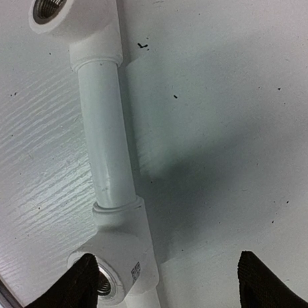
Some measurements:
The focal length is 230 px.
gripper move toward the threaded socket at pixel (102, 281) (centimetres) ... left by 3.6; down by 1.8; back by 0.1
